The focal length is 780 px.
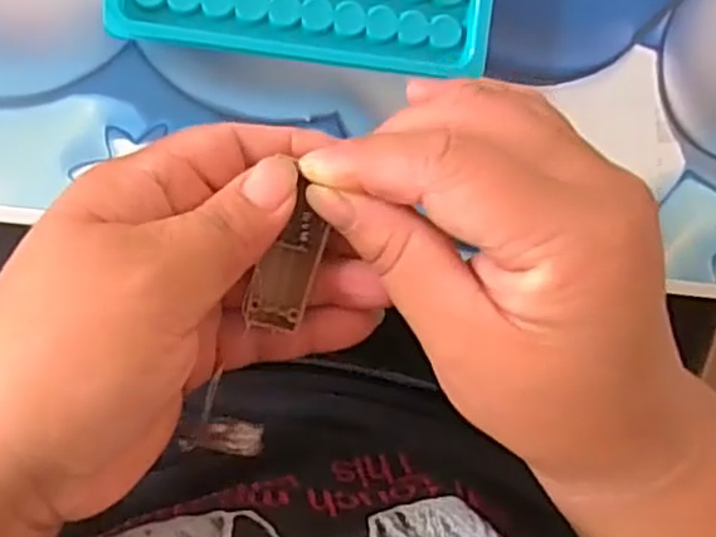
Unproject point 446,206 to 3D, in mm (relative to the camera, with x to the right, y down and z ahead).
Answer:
(21, -16, 196)

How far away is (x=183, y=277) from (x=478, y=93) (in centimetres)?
9.5

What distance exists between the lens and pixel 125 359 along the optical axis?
174mm

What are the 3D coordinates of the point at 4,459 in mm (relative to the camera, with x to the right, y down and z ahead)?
(-76, 41, 164)

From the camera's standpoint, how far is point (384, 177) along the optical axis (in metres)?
0.20

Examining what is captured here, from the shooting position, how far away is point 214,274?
0.20 meters

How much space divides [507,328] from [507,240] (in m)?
0.02

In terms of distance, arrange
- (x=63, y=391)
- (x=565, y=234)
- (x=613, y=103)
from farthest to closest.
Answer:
1. (x=613, y=103)
2. (x=565, y=234)
3. (x=63, y=391)

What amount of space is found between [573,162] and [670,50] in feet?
0.46

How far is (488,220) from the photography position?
193 mm

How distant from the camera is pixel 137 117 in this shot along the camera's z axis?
0.26 metres

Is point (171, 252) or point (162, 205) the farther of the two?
point (162, 205)

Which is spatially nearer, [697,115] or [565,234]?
[565,234]

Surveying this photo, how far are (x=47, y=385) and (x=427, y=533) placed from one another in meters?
0.12

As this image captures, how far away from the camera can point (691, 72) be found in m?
0.32

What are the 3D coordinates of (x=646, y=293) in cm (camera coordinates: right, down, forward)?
(6.8, 0.5, 20.2)

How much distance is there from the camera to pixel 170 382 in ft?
0.61

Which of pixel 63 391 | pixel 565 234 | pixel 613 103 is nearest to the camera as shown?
pixel 63 391

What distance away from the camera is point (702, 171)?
0.33 metres

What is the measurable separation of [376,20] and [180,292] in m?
0.13

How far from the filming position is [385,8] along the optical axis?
266 mm

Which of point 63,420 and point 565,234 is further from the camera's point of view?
point 565,234

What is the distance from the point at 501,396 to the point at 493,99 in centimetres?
7.8
